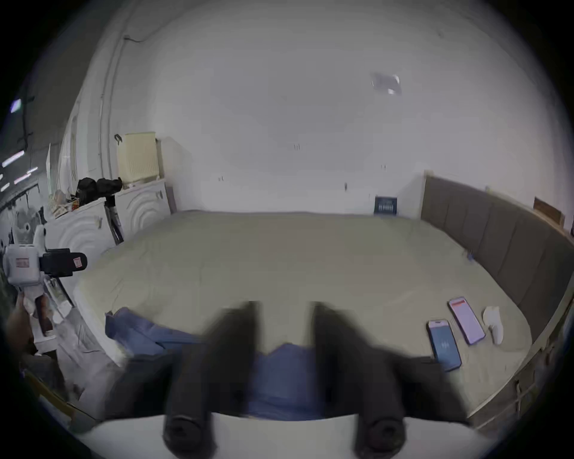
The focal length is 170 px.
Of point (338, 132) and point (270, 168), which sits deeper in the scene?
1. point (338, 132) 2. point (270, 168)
2.
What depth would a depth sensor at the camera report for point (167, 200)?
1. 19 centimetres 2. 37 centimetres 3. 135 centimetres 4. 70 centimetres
3.
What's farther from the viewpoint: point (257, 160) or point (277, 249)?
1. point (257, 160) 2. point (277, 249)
1.
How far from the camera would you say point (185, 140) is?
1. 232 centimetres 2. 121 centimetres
2.
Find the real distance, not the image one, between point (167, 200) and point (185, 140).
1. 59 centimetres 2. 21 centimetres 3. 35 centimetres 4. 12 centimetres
1.
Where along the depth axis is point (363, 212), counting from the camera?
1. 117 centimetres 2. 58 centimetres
1.
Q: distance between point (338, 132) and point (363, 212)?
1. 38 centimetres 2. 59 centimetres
2.
